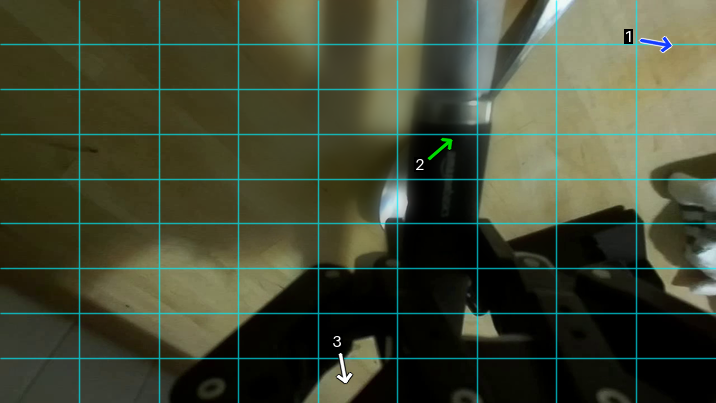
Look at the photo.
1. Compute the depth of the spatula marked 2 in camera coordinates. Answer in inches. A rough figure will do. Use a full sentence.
The spatula marked 2 lies at roughly 5 inches from the camera.
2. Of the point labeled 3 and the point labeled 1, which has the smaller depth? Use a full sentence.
When the point labeled 3 and the point labeled 1 are compared by distance to the camera, the closer is the point labeled 1.
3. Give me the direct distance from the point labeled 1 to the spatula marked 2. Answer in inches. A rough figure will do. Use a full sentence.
The 3D distance between the point labeled 1 and the spatula marked 2 comes to 5 inches.
